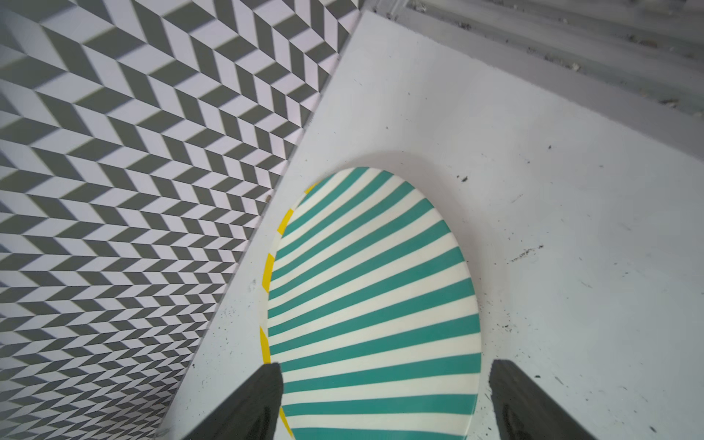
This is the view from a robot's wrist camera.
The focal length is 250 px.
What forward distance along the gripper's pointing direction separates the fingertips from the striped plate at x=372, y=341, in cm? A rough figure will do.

Approx. 8 cm.

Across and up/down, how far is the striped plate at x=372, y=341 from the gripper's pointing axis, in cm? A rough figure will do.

Right by 1 cm, down by 9 cm.

